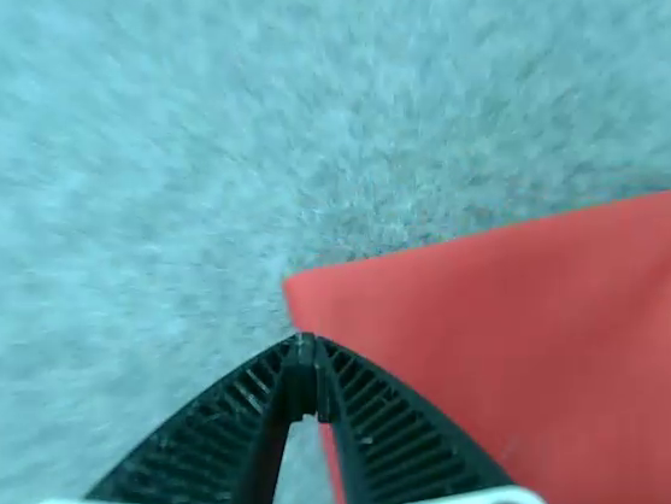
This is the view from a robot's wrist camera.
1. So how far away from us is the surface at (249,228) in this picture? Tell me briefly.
About 17 centimetres.
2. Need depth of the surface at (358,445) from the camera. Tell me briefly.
Close to 9 centimetres.
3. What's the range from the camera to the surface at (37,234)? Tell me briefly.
About 17 centimetres.
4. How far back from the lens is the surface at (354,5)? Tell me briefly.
Roughly 20 centimetres from the viewpoint.
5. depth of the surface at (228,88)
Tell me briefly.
Close to 19 centimetres.
